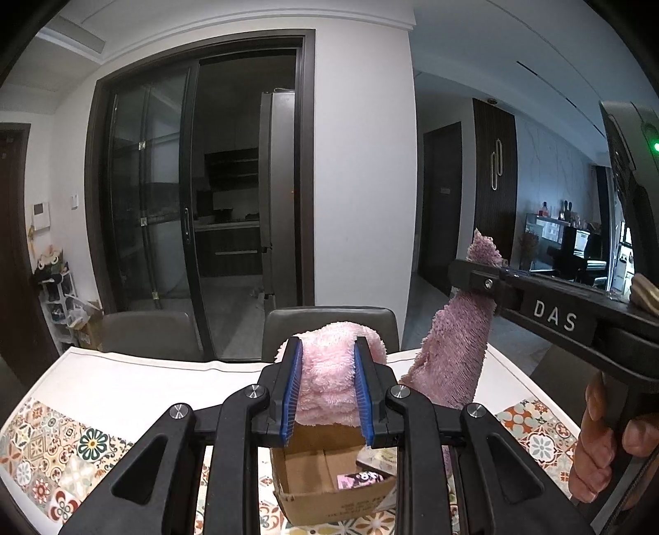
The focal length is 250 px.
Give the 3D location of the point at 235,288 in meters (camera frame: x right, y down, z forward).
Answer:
(-1.105, 0.100, 2.950)

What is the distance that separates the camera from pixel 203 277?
3206 mm

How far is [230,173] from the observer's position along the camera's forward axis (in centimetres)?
301.4

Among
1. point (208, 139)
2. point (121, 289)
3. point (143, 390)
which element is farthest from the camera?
point (208, 139)

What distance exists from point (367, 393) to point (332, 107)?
141.1cm

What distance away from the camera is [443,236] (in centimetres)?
289.4

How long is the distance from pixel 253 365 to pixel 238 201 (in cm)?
316.5

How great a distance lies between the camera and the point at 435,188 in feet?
9.703

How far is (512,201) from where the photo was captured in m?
2.165

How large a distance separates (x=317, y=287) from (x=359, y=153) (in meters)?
0.781

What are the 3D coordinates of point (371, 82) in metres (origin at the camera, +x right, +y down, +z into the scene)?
(0.252, -1.105, 1.079)

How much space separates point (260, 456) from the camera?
1.159ft

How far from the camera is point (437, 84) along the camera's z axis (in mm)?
1755

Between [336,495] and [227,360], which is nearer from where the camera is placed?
[336,495]

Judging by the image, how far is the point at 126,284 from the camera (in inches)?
55.00

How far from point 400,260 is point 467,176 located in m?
1.643

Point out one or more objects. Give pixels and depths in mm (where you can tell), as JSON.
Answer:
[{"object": "folded light pink fluffy cloth", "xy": [329, 370], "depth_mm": 119}, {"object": "white wall", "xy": [363, 173], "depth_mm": 1259}, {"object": "patterned cloth", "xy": [62, 452]}, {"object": "dark-framed sliding glass door", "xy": [164, 205]}, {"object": "table", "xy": [124, 382], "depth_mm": 463}, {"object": "open cardboard box", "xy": [329, 489]}]

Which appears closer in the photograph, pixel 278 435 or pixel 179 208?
pixel 278 435
